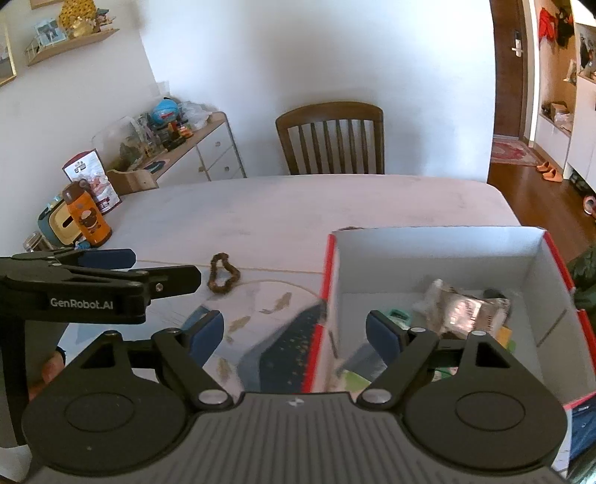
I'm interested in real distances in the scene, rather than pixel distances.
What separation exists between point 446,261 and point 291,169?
3.377 ft

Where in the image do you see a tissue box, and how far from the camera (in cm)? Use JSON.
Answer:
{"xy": [60, 223], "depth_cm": 63.0}

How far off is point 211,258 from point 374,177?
0.39 m

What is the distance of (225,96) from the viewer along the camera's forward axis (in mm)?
1188

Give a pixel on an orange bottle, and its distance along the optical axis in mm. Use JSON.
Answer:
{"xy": [86, 220], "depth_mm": 595}

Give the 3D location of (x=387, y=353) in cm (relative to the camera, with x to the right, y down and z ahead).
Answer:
(3.7, 4.2, 10.2)

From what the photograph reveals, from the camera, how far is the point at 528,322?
0.867 ft

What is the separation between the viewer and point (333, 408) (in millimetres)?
52

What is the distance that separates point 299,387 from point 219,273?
0.818ft

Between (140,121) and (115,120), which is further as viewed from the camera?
(140,121)

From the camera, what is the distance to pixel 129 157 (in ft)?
3.15

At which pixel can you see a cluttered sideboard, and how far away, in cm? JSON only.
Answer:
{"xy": [194, 145], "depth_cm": 104.4}

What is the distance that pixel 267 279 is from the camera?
1.427ft

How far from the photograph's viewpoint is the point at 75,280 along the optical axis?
0.349ft

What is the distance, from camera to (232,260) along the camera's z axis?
1.594 ft

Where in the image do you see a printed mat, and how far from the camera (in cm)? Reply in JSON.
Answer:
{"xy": [276, 335], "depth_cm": 35.6}

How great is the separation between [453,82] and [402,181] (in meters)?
0.79

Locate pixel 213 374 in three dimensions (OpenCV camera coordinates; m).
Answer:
(-0.107, 0.165, 0.327)

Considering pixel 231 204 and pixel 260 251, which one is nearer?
pixel 260 251

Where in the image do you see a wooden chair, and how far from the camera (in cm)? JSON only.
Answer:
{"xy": [332, 138], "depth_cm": 115.3}

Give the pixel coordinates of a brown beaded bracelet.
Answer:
(222, 274)

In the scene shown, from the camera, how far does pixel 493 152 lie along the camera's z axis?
196.9cm

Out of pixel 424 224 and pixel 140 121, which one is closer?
pixel 424 224
